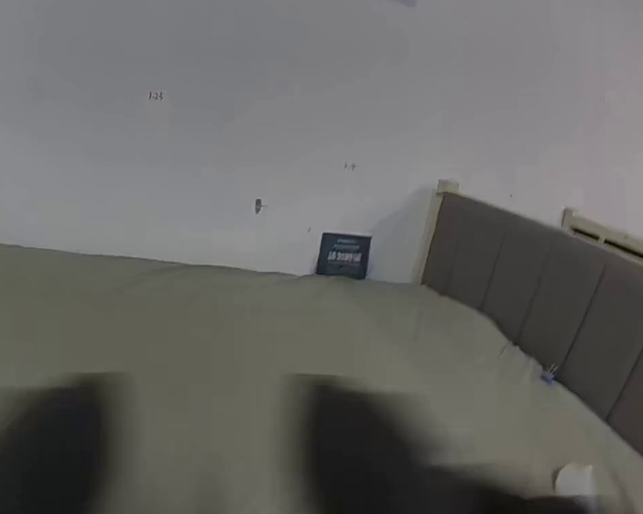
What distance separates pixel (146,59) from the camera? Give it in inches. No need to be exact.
35 inches

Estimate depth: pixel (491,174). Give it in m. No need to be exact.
1.41 metres

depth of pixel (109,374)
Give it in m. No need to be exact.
0.51 metres

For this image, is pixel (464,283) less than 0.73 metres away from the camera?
no

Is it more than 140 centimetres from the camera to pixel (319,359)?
no

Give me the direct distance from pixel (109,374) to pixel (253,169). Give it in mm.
744 millimetres

